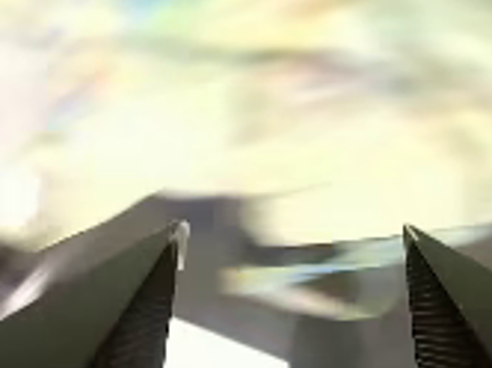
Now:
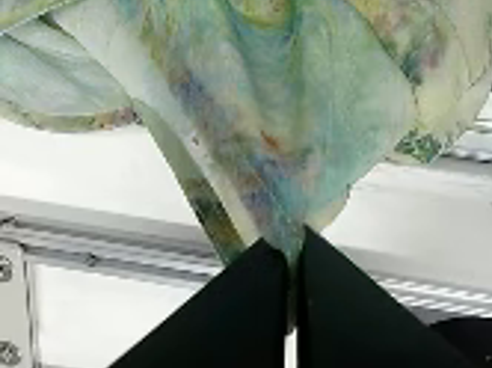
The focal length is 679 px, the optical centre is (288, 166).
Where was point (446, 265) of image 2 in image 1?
out of view
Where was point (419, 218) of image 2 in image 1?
out of view
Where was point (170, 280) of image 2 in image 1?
out of view
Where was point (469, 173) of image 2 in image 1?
out of view
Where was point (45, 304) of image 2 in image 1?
out of view
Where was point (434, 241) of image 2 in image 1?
out of view
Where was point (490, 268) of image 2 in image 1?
out of view
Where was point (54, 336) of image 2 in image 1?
out of view
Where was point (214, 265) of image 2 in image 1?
out of view
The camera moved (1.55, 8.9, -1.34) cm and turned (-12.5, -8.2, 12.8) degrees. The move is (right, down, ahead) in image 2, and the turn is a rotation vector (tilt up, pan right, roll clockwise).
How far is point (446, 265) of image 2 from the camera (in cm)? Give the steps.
In image 1: out of view, so can't triangulate
Depth ≈ 40.0 cm
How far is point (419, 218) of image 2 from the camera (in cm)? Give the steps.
In image 1: out of view, so can't triangulate
Depth ≈ 38.8 cm
